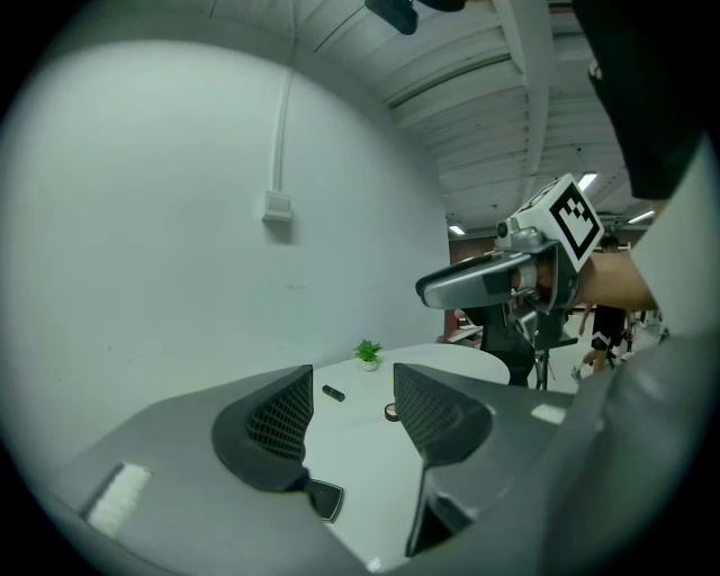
Tell me how far into the scene point (393,218) sits, measured from the camera.
(1) 82.5 in (2) 40.1 in
(2)

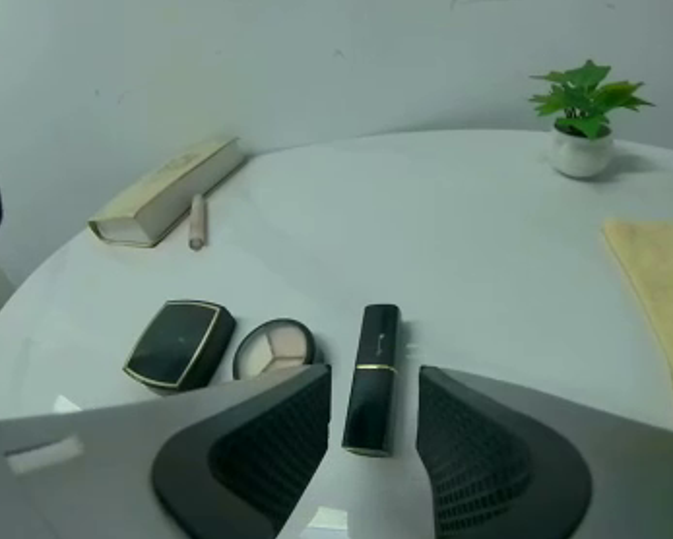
Tell me how far into the scene point (615,351) sits, measured from the camera.
(1) 8.4 in (2) 2.3 in (3) 4.4 in
(3)

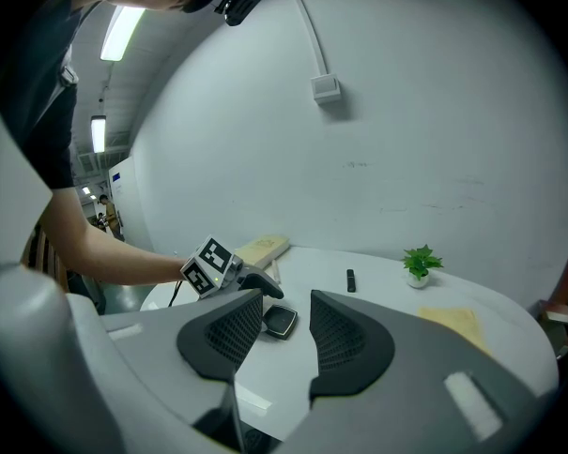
Tell me how far into the scene point (167,173) sits, measured from the camera.
(1) 74.0 in (2) 11.2 in (3) 21.0 in (4) 39.4 in
(4)

